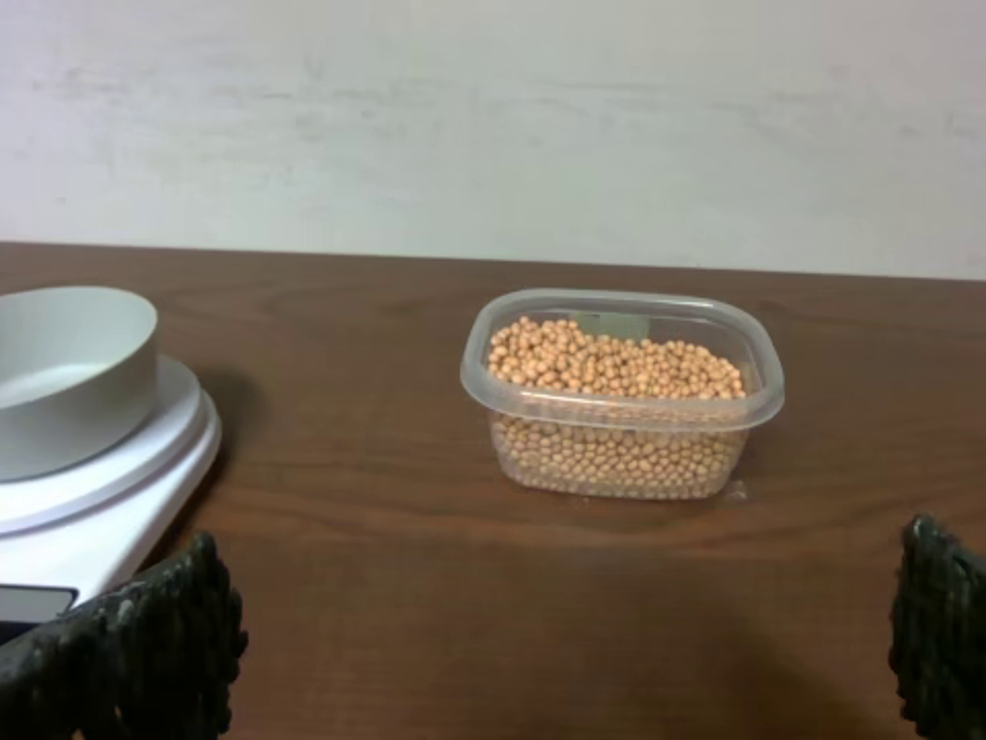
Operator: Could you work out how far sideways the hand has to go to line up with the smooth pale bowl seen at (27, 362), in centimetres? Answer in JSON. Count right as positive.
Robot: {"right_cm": -28.0}
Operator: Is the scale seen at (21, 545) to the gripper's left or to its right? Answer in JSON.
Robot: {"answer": "left"}
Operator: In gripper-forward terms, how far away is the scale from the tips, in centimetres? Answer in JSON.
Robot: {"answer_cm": 15.5}
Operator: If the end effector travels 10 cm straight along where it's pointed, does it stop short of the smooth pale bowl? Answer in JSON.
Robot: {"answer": true}
